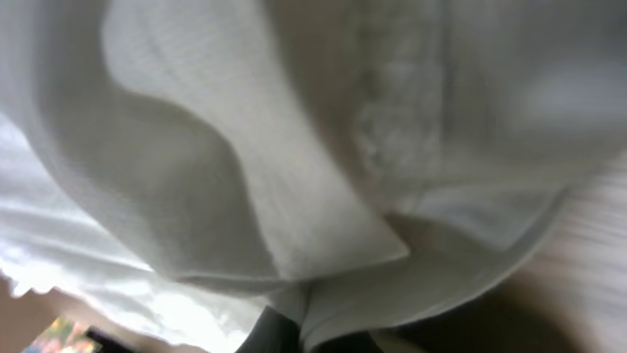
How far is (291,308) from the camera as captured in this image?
0.072m

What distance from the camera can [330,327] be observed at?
62mm

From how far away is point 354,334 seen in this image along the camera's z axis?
6.0 cm
